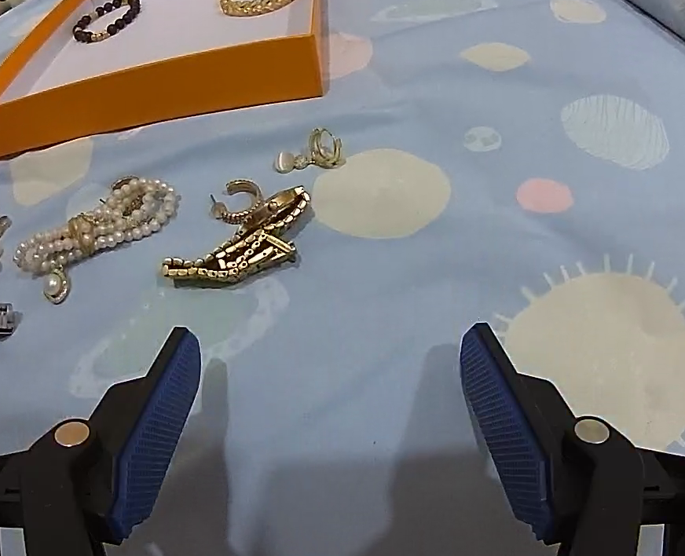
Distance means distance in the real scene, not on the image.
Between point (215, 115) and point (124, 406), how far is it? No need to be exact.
About 0.16 m.
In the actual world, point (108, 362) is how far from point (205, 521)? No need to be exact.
About 0.06 m.
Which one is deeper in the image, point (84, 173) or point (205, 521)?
Point (84, 173).
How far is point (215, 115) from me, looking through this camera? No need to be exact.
About 0.21 m.
